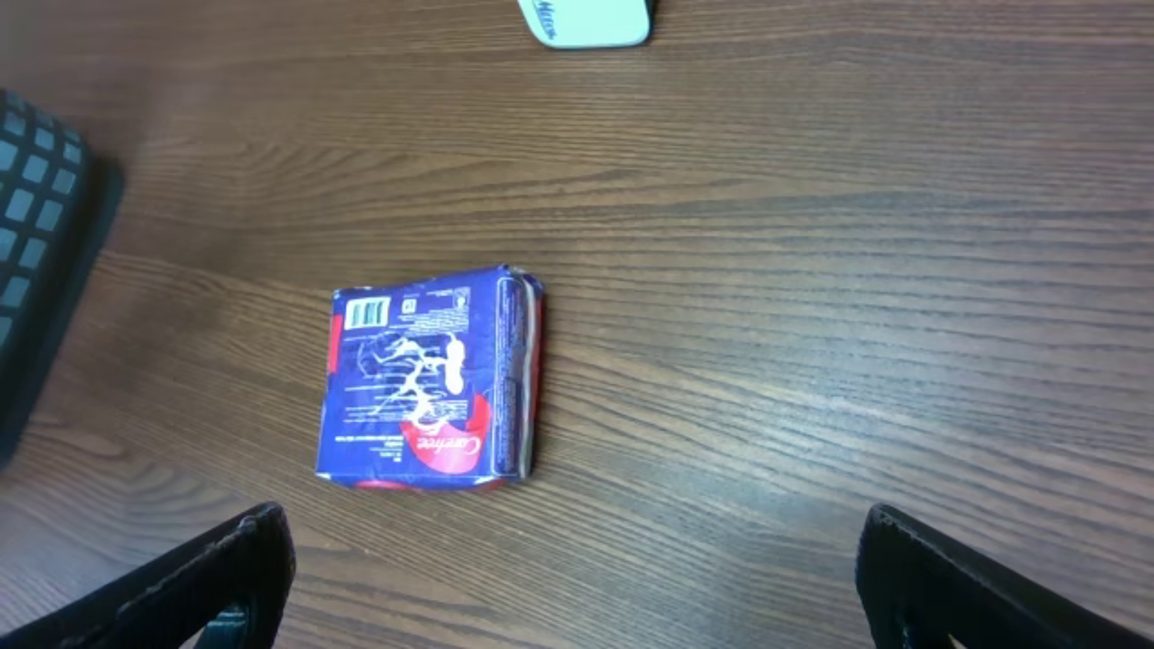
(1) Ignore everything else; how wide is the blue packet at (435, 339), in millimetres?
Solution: Somewhere near 127 millimetres.
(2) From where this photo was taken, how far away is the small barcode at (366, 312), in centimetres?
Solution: Close to 35.4 centimetres.
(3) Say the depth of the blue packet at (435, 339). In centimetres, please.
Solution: It's about 33.0 centimetres away.
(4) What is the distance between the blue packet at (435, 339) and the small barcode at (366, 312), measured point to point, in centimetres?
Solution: The distance is about 5.5 centimetres.
